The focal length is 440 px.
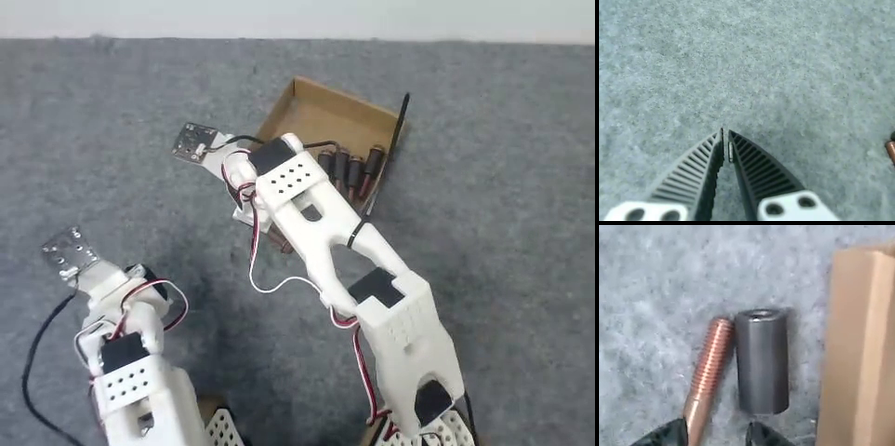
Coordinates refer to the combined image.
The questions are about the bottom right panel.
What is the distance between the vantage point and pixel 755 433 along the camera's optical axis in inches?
4.69

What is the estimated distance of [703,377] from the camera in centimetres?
15.3

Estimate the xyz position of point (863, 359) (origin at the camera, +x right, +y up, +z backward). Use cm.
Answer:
(3.4, -0.7, -13.0)

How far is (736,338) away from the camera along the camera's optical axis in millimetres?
156

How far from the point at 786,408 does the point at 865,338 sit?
0.143 ft

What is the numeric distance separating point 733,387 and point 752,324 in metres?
0.03

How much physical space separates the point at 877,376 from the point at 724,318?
0.186 feet

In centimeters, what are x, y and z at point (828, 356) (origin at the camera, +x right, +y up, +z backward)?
(2.9, -0.8, -15.9)

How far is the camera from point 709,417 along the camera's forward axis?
165 millimetres

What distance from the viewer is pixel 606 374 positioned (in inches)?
6.17

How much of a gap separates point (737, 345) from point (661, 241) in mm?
45

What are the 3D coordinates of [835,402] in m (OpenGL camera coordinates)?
(0.030, -0.023, -0.152)

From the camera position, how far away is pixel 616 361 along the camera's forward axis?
6.18 inches

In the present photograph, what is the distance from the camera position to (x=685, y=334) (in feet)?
0.52

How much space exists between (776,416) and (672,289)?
6.2 cm

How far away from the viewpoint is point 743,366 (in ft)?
0.50

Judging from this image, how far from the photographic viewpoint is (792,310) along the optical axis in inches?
6.48

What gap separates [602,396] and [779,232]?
0.09 meters
